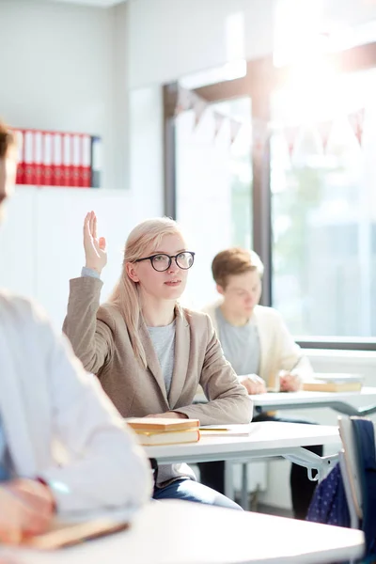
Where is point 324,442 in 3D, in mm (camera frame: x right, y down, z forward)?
(366, 429, 2607)

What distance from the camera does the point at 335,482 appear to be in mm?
2270

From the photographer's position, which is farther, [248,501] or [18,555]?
[248,501]

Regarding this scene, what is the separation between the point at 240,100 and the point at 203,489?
352 centimetres

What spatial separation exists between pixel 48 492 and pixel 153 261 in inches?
67.1

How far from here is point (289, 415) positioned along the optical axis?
5121 millimetres

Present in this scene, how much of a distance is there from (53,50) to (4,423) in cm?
471

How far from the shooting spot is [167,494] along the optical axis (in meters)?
2.64

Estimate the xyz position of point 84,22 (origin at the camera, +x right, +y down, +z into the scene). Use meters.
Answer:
(-0.64, -1.60, 5.99)

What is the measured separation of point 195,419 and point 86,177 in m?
3.26

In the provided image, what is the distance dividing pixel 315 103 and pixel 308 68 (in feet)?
0.63

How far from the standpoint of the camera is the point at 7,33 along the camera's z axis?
5723 millimetres

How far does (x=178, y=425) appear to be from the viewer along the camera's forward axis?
243 cm

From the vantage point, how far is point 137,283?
3.10 m

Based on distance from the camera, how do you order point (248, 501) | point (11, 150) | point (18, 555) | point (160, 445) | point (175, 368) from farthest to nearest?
point (248, 501) → point (175, 368) → point (160, 445) → point (11, 150) → point (18, 555)

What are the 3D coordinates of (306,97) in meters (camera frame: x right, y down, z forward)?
(0.64, -0.99, 5.23)

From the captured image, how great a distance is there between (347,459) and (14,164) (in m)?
1.11

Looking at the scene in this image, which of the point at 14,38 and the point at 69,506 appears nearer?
the point at 69,506

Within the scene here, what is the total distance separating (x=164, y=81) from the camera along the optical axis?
5836mm

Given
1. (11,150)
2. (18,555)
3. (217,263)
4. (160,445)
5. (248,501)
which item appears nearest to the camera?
(18,555)

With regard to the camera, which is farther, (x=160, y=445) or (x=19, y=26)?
(x=19, y=26)

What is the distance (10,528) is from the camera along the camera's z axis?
1.34 metres

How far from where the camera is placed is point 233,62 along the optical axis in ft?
18.1
